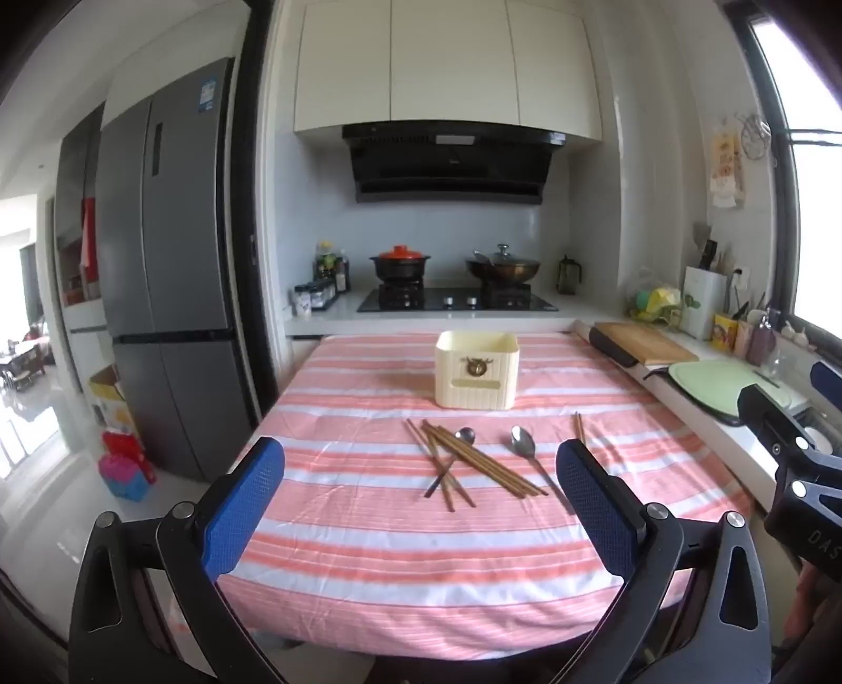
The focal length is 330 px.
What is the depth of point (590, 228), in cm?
127.3
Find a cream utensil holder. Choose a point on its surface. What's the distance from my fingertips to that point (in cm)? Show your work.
Where the fingertips would meet: pixel (417, 433), depth ~ 13.1 cm
Cream utensil holder: pixel (474, 364), depth ~ 60.7 cm
Ahead = object depth - fingertip depth = 60.7 - 13.1 = 47.6 cm
Right of the fingertips ~ 10.7 cm
Down from the fingertips ~ -0.5 cm
Total distance = sqrt(ahead**2 + right**2 + down**2) = sqrt(47.6**2 + 10.7**2 + (-0.5)**2) = 48.8 cm
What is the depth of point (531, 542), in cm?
33.3
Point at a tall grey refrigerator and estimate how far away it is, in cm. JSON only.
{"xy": [164, 279], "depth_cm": 94.4}
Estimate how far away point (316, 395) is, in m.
0.700
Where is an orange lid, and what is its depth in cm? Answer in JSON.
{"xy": [399, 252], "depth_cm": 127.2}
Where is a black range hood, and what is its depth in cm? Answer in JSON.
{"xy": [399, 160], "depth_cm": 123.0}
